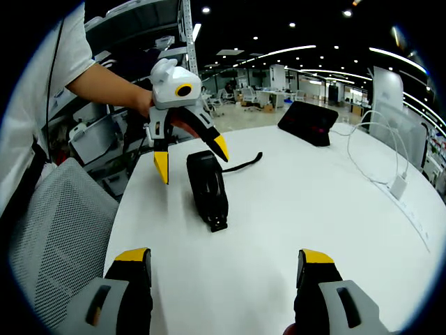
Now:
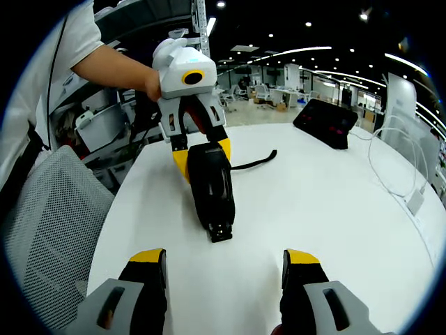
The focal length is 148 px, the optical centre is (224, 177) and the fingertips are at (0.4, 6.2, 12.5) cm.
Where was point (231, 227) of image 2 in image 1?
[226, 218]
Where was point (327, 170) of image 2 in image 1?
[309, 166]
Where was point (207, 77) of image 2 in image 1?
[195, 90]
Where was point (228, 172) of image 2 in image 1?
[220, 173]
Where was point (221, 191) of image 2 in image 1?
[216, 189]
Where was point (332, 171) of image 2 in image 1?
[314, 167]
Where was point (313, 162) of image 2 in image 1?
[296, 160]
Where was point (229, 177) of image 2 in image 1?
[221, 178]
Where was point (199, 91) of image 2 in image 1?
[190, 102]
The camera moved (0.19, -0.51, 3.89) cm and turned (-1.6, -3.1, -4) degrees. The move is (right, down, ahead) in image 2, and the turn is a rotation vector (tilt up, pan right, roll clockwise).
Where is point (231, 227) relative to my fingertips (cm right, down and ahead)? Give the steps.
Same point in image 1: (226, 218)
Lens distortion: small
Corrected for the turn = (226, 218) rotated by (1.6, 3.1, 4) degrees = (231, 214)
Shift in y = 214 − 227 = -13 px
Pixels from centre = 214 − 177 = 37 px
Depth = (focal length × move down − pixels from centre × move ahead) ÷ shift = (148 × (-0.51) − 37 × 3.89) ÷ (-13) = (-75.48 − 143.93) ÷ (-13) = -219.41 ÷ (-13) = 16.9 cm
Right of the camera ≈ 0.8 cm
Down from the camera ≈ 5.9 cm
From the fingertips = (right, down, depth) − fingertips = (0.8, 5.9, 16.9) − (0.4, 6.2, 12.5) = (0.4, -0.3, 4.4) cm
Would closing now pinch that exact spot? no
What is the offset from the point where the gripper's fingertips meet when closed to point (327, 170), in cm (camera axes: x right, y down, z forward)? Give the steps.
Same point in image 1: (309, 166)
Lens distortion: too large to triangulate
Estimated depth ≈ 25.4 cm
Right of the camera ≈ 21.3 cm
Down from the camera ≈ -1.5 cm
From the fingertips = (right, down, depth) − fingertips = (21.3, -1.5, 25.4) − (0.4, 6.2, 12.5) = (20.9, -7.7, 12.9) cm
Would closing now pinch that exact spot? no
